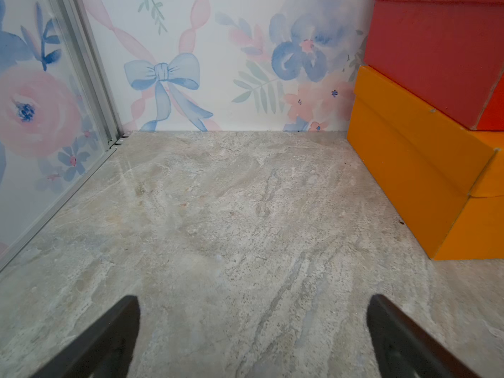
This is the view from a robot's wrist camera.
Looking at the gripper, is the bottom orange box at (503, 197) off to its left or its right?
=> right
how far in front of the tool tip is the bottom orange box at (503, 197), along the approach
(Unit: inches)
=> 3.8
